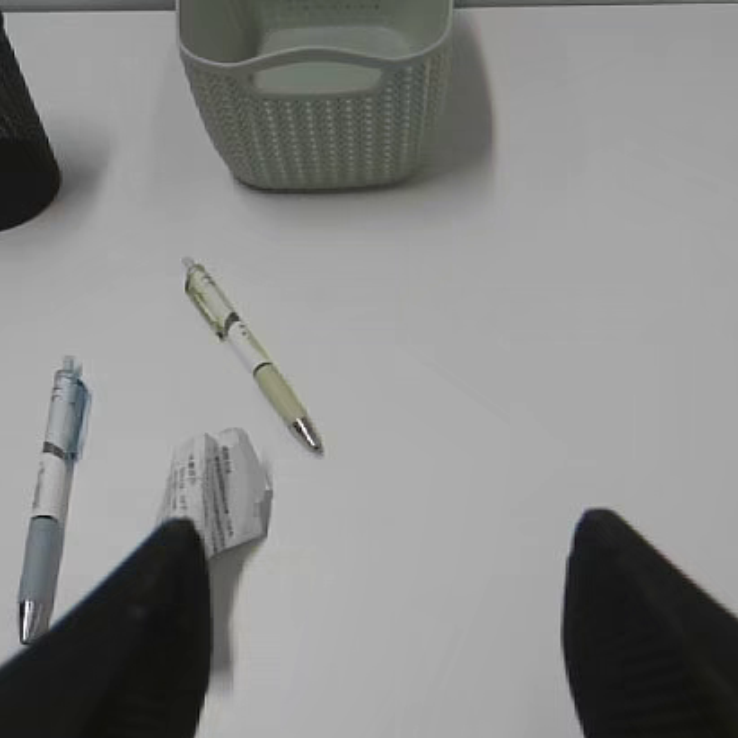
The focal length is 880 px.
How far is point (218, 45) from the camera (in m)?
0.54
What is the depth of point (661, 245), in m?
0.48
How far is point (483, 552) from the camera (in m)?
0.37
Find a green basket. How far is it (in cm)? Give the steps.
Position in the image: (315, 108)
Opposite edges: (193, 96), (444, 96)
Apparent size = 444 - 193 = 251 px
Real size ≈ 13.3 cm
Distance from the camera = focal length × real size / apparent size = 880 × 13.3 / 251 = 46.6 cm
